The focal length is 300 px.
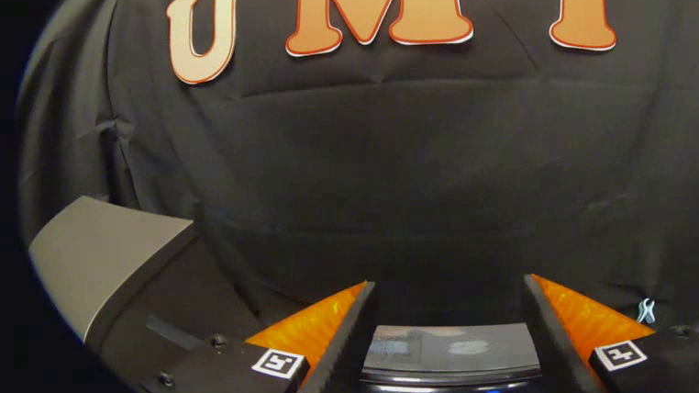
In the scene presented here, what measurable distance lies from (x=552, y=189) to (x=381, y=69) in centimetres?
44.7

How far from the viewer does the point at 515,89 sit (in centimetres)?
44.1

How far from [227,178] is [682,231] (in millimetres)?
1282

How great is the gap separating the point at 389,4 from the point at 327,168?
0.40 meters

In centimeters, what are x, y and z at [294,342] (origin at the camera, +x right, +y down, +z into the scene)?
(-2.7, 6.6, 10.3)

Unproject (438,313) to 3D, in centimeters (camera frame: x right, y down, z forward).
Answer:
(21.7, 37.7, 73.3)

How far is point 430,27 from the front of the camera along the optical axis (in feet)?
1.44

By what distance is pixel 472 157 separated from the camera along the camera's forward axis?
522 millimetres

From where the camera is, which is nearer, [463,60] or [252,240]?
[463,60]

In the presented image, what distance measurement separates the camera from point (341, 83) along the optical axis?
1.749ft

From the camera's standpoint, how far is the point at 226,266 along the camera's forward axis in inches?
35.17

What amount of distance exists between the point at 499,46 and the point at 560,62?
0.422 feet

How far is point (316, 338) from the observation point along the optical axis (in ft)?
0.35

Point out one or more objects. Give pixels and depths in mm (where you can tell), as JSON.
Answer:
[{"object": "small pale-blue clip", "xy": [647, 310], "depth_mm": 536}, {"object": "washing machine", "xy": [449, 385]}]

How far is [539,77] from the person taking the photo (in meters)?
0.41

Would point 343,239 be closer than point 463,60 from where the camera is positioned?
No

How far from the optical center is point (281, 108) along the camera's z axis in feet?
1.95
